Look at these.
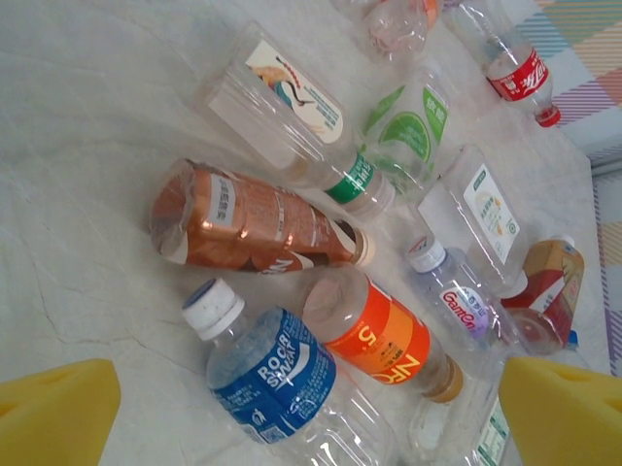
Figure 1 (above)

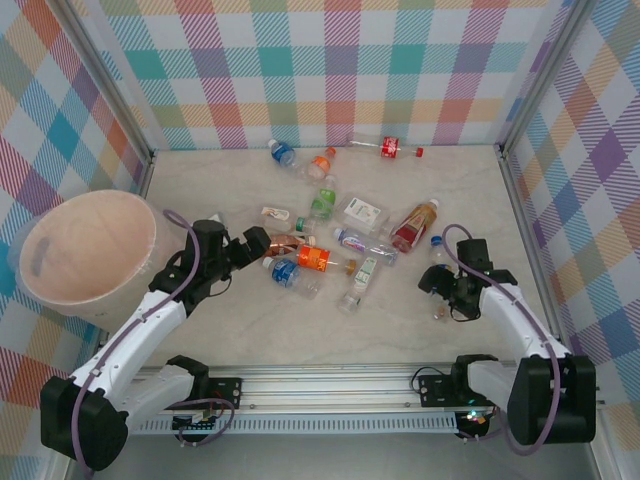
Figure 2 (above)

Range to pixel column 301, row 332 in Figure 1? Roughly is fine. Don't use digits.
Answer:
Twenty-three centimetres.
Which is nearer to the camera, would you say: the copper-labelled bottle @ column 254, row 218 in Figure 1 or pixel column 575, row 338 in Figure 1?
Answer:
The copper-labelled bottle @ column 254, row 218 in Figure 1.
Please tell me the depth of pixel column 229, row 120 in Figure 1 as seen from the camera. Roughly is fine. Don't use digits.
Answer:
Twenty-seven centimetres.
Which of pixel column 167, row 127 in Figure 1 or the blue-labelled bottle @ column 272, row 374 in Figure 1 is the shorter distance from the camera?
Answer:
The blue-labelled bottle @ column 272, row 374 in Figure 1.
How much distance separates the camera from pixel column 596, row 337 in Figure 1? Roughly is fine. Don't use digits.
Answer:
Sixty-one centimetres.
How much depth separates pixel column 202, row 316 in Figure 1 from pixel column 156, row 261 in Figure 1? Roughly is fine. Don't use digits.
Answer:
Three centimetres.
